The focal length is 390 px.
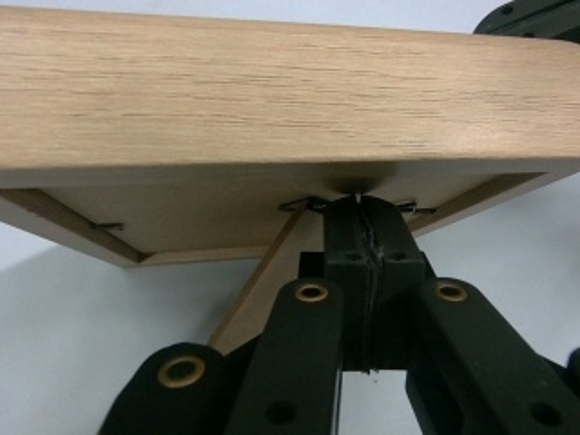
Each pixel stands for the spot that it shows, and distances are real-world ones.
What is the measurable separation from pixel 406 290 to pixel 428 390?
0.02 m

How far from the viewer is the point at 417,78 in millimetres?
71

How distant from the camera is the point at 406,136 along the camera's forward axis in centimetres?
6.8

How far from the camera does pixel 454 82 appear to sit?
7.2cm

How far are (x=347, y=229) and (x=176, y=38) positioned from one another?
49 mm

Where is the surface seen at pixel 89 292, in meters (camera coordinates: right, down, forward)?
(-0.080, 0.030, 0.164)

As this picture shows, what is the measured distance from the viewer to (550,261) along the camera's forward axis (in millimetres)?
192

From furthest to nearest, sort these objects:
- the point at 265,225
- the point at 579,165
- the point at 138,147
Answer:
the point at 265,225, the point at 579,165, the point at 138,147

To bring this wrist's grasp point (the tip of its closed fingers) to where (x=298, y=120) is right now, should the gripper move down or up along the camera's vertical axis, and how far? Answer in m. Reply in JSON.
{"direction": "up", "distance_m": 0.018}

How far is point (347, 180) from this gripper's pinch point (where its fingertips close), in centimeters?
3.1

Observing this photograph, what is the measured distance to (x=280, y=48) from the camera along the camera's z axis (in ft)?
0.23

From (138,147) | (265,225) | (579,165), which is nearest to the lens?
(138,147)

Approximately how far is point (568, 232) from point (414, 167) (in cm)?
18.8

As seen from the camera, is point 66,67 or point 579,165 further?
point 579,165

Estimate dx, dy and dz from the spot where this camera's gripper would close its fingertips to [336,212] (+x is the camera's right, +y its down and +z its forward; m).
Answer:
(-0.008, -0.003, -0.018)

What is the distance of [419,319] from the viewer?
0.07 metres

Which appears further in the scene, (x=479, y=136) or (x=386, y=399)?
(x=386, y=399)

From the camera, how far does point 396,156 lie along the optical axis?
0.07 m

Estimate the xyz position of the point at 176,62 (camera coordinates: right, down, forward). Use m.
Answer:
(-0.019, -0.026, 0.067)

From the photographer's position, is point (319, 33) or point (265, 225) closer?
point (319, 33)

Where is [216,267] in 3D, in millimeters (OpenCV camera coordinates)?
(-32, 22, 175)

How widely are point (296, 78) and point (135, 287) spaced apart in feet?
0.42

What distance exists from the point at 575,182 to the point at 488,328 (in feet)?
0.76

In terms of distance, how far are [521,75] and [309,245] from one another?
0.07 meters

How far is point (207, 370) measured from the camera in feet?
0.19

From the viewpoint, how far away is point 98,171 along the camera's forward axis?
0.06 metres

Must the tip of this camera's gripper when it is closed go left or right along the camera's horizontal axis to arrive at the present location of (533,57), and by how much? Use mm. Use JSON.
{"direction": "right", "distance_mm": 31}
